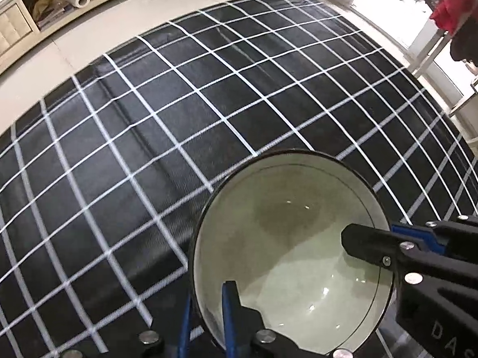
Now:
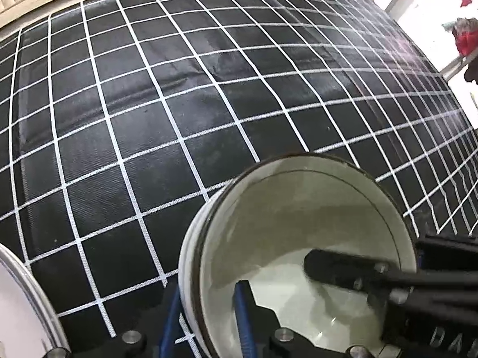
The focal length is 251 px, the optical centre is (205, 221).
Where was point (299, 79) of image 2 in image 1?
[137, 314]
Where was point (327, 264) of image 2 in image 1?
moved
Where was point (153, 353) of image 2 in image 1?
on the gripper
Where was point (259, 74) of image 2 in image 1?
[89, 323]
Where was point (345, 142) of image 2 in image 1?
out of view
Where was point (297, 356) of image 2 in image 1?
on the gripper
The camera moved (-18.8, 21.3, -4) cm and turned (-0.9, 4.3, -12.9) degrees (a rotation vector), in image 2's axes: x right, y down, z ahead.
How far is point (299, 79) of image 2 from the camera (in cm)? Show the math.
Match in image 1: (137, 314)
Lens distortion: too large to triangulate
Estimated depth ≈ 22.9 cm
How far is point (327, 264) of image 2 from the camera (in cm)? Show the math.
Match in image 1: it moved, so can't triangulate
Estimated depth ≈ 11.5 cm
